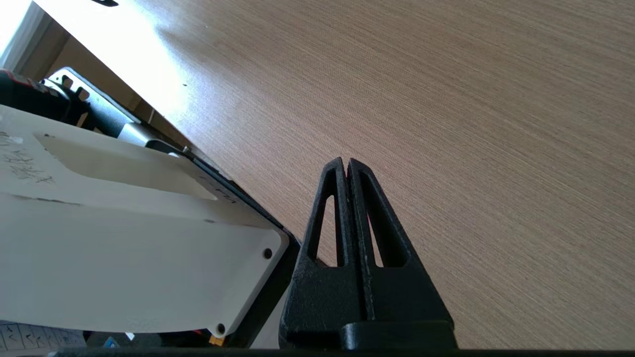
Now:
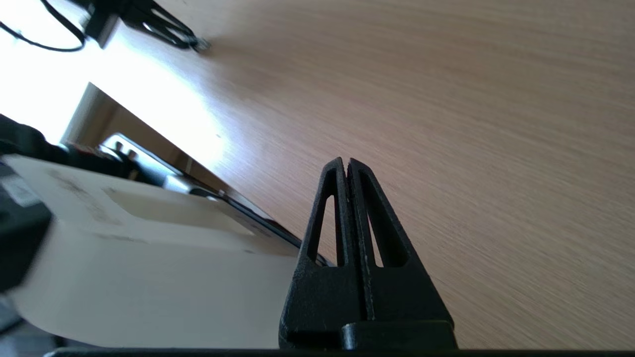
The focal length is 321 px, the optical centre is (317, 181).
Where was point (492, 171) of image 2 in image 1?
[489, 164]
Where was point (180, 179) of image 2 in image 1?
[139, 128]
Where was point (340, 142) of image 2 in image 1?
[325, 110]
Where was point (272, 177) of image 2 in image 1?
[244, 141]
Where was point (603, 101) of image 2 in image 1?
[620, 102]
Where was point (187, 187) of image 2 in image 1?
[146, 139]
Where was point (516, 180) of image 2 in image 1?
[514, 176]
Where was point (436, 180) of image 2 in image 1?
[427, 165]
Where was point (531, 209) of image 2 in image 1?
[525, 210]
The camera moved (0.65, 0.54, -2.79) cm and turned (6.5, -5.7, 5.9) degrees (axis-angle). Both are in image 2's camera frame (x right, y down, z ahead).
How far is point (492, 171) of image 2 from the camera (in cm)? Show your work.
Same point in image 1: (489, 164)
Lens distortion: small
Corrected for the turn = (489, 164) rotated by (-6.5, 5.7, -5.9) degrees = (531, 180)
Shift in x = 531 - 492 = 39 px
Pixels from centre = 531 - 317 = 214 px
Depth = (focal length * move right - pixels from centre * move ahead) / shift = (321 * 0.65 - 214 * (-2.79)) / 39 = (208.65 - (-597.06)) / 39 = 805.71 / 39 = 20.7 cm
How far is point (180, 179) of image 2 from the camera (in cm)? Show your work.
Same point in image 1: (139, 128)
Lens distortion: small
Corrected for the turn = (139, 128) rotated by (-6.5, 5.7, -5.9) degrees = (178, 182)
Shift in y = 182 - 179 = 3 px, too small to triangulate
Estimated depth ≈ 47.6 cm
